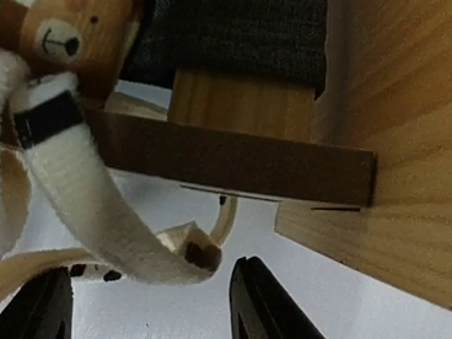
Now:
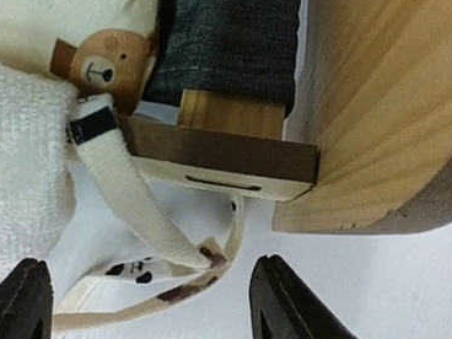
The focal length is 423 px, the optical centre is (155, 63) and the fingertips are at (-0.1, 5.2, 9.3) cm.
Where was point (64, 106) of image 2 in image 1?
[2, 80]
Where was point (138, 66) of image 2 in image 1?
[114, 35]
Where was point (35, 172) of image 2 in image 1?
out of view
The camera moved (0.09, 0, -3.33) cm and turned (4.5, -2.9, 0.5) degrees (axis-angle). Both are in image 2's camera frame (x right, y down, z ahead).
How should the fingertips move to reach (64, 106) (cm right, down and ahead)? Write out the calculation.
Same point in image 1: (2, 80)
Lens distortion: small
Without the rotation = (2, 80) rotated by (-4.5, 2.9, -0.5) degrees = (25, 114)
Disparity in x = 25 − 64 = -39 px
Pixels from centre = 25 − 155 = -130 px
Depth = (focal length × move right − pixels from centre × move ahead) / disparity = (423 × 0.09 − (-130) × (-3.33)) / (-39) = (38.07 − 432.9) / (-39) = -394.83 / (-39) = 10.1 cm
Right of the camera = (x − centre x) × depth / focal length = (64 − 155) × 10.1 / 423 = -2.2 cm
Down from the camera = (y − centre y) × depth / focal length = (106 − 63) × 10.1 / 423 = 1.0 cm
Offset = (right, down, depth) − fingertips = (-2.2, 1.0, 10.1) − (-0.1, 5.2, 9.3) = (-2.1, -4.2, 0.8) cm
Would closing now pinch that exact spot? no
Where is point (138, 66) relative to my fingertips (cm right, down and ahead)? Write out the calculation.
Same point in image 1: (114, 35)
Lens distortion: small
Without the rotation = (114, 35) rotated by (-4.5, 2.9, -0.5) degrees = (136, 69)
Disparity in y = 69 − 66 = 3 px, too small to triangulate
Depth ≈ 11.6 cm
Right of the camera = (x − centre x) × depth / focal length = (138 − 155) × 11.6 / 423 = -0.5 cm
Down from the camera = (y − centre y) × depth / focal length = (66 − 63) × 11.6 / 423 = 0.1 cm
Offset = (right, down, depth) − fingertips = (-0.5, 0.1, 11.6) − (-0.1, 5.2, 9.3) = (-0.4, -5.1, 2.3) cm
Would closing now pinch that exact spot? no
